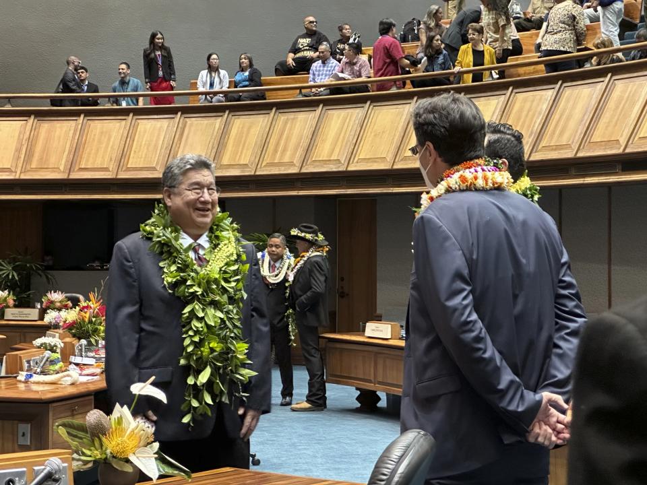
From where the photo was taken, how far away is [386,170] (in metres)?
10.9

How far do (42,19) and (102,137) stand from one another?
4994 millimetres

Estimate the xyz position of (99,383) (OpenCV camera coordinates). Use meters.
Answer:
(-1.34, 0.85, 5.18)

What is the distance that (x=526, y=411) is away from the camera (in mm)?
2129

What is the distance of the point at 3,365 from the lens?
18.3 feet

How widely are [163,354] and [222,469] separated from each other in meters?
0.58

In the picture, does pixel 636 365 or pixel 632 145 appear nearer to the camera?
pixel 636 365

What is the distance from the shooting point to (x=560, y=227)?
10992mm

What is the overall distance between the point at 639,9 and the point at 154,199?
7.43m

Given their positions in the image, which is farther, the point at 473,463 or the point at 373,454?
the point at 373,454

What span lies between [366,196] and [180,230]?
8.91m

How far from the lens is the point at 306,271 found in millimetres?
8938

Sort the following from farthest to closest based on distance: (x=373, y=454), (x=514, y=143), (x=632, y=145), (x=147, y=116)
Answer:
(x=147, y=116)
(x=632, y=145)
(x=373, y=454)
(x=514, y=143)

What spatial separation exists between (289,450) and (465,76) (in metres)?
5.60

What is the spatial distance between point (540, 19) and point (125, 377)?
10739 mm

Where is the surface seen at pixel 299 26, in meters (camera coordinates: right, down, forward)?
(-0.47, -4.20, 16.81)

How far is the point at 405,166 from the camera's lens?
35.2 ft

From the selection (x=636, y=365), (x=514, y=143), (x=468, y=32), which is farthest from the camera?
(x=468, y=32)

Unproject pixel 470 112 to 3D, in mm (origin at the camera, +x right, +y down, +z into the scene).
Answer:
(398, -354, 2348)

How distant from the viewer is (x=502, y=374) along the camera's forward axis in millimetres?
2119

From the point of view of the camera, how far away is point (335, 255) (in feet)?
44.3

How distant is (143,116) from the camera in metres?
12.8

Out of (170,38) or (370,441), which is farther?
(170,38)
